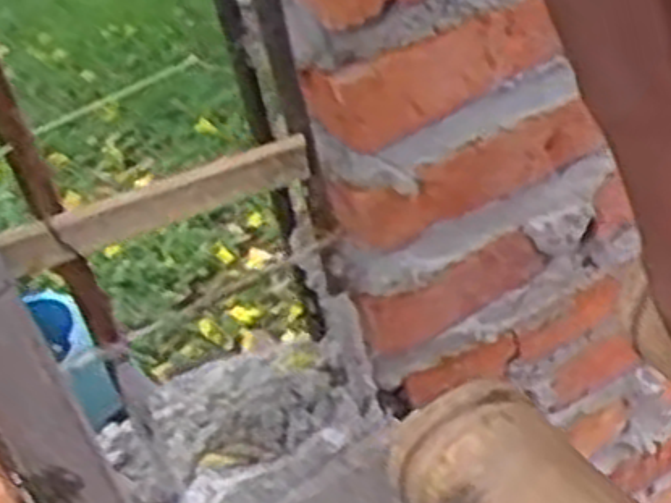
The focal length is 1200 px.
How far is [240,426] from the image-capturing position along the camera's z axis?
63.2cm

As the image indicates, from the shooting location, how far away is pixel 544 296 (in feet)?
2.217

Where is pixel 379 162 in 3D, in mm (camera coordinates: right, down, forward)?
(21, -41, 569)

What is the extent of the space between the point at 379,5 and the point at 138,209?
0.133 metres

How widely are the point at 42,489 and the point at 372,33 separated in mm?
244

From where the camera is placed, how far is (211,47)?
9.458 feet

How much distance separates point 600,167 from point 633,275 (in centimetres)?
9.7

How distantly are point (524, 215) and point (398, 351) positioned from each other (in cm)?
9.9

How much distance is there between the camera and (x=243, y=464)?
2.063 ft

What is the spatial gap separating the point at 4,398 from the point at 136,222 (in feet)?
0.292

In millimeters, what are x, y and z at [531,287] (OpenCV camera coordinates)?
(110, 20, 666)

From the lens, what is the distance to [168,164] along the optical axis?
283.9cm

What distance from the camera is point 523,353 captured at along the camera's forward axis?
69.2 centimetres

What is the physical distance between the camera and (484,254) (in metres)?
0.635

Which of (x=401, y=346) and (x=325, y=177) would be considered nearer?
(x=325, y=177)

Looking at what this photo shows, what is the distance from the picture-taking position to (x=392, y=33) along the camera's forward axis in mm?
540

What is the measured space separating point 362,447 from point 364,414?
0.017 meters

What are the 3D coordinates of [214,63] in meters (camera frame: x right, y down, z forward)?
(-0.270, -0.431, 2.913)

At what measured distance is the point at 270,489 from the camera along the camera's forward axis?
625 mm
